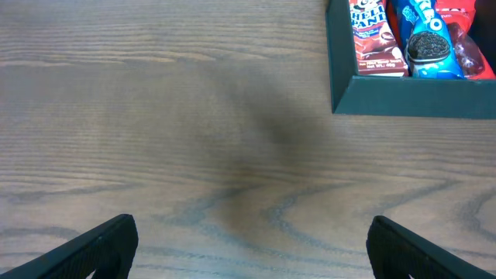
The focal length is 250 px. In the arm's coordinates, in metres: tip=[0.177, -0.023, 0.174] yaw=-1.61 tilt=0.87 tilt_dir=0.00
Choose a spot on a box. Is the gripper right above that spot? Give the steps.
Box: pixel (369, 95)
Where the gripper would land: (255, 242)
Offset right in the image ~ 0.127 m
Offset up in the image ~ 0.152 m
Image right, in the arm's axes = (cos(yaw), sin(yaw)) = (cos(-1.61), sin(-1.61)) = (-0.039, -0.999)
Image up, in the arm's axes = (-sin(yaw), cos(yaw)) = (0.999, -0.039)
Move = offset right * image right + offset up * image up = 0.127 * (-0.039, -0.999) + 0.152 * (0.999, -0.039) = (0.147, -0.133) m
New position = tip + move = (0.177, -0.023) + (0.147, -0.133) = (0.324, -0.156) m
Distance to move = sqrt(0.147**2 + (-0.133)**2) = 0.198 m
Lined up (within 0.02 m)? 0.198 >= 0.02, so no
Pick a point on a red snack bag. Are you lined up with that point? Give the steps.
Red snack bag: pixel (380, 55)
Where the gripper would land: (255, 242)
Offset right in the image ~ 0.143 m
Offset up in the image ~ 0.199 m
Image right, in the arm's axes = (cos(yaw), sin(yaw)) = (cos(-1.61), sin(-1.61)) = (-0.039, -0.999)
Image up, in the arm's axes = (-sin(yaw), cos(yaw)) = (0.999, -0.039)
Move = offset right * image right + offset up * image up = 0.143 * (-0.039, -0.999) + 0.199 * (0.999, -0.039) = (0.193, -0.151) m
New position = tip + move = (0.177, -0.023) + (0.193, -0.151) = (0.370, -0.174) m
Distance to move = sqrt(0.193**2 + (-0.151)**2) = 0.245 m
Lined up (within 0.02 m)? 0.245 >= 0.02, so no
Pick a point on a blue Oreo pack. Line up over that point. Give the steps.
Blue Oreo pack: pixel (424, 33)
Where the gripper would land: (255, 242)
Offset right in the image ~ 0.183 m
Offset up in the image ~ 0.208 m
Image right, in the arm's axes = (cos(yaw), sin(yaw)) = (cos(-1.61), sin(-1.61)) = (-0.039, -0.999)
Image up, in the arm's axes = (-sin(yaw), cos(yaw)) = (0.999, -0.039)
Move = offset right * image right + offset up * image up = 0.183 * (-0.039, -0.999) + 0.208 * (0.999, -0.039) = (0.201, -0.191) m
New position = tip + move = (0.177, -0.023) + (0.201, -0.191) = (0.378, -0.214) m
Distance to move = sqrt(0.201**2 + (-0.191)**2) = 0.277 m
Lined up before the move (within 0.02 m)? 0.277 >= 0.02, so no
